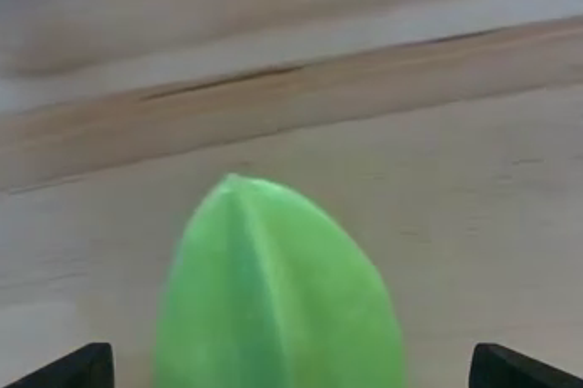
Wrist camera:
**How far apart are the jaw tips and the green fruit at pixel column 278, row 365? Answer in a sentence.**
The gap between the jaw tips and the green fruit at pixel column 278, row 365 is about 0.6 in.

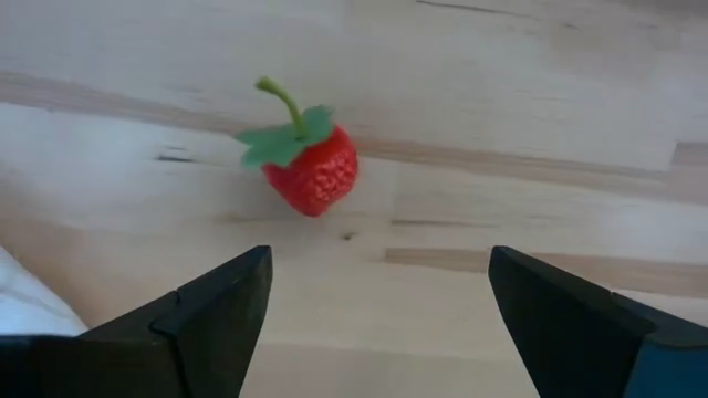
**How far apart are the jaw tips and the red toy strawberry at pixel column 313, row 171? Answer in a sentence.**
The gap between the jaw tips and the red toy strawberry at pixel column 313, row 171 is about 1.6 in.

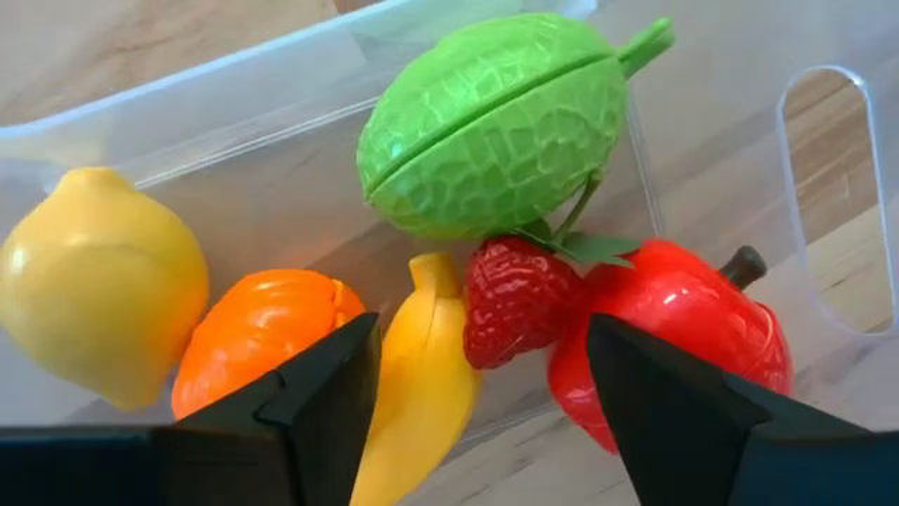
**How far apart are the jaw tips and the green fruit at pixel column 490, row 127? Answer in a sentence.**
The gap between the jaw tips and the green fruit at pixel column 490, row 127 is about 1.9 in.

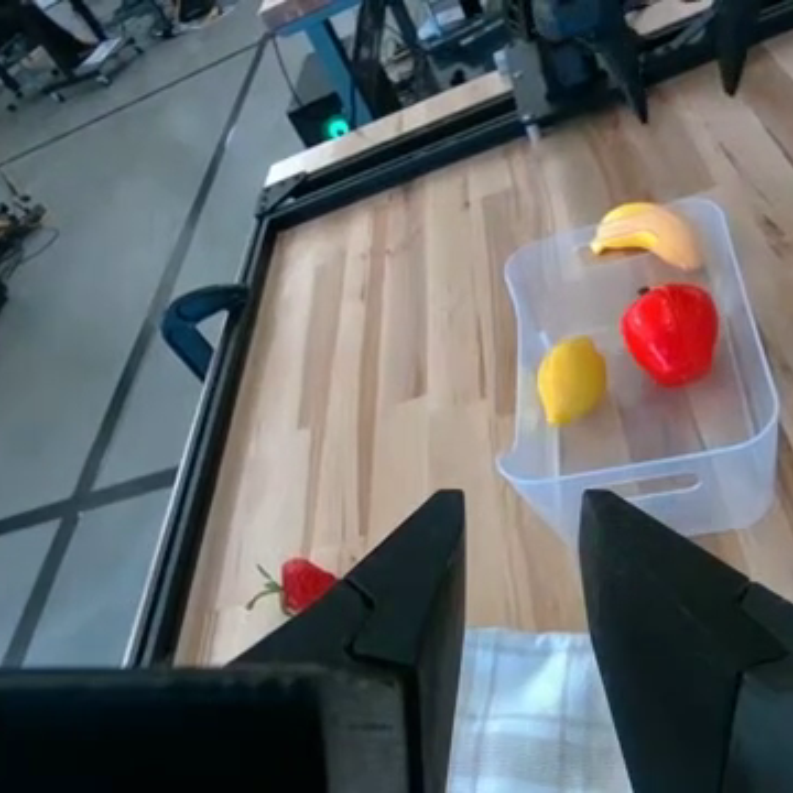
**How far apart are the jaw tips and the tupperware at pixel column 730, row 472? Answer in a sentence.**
The gap between the jaw tips and the tupperware at pixel column 730, row 472 is about 10.4 in.

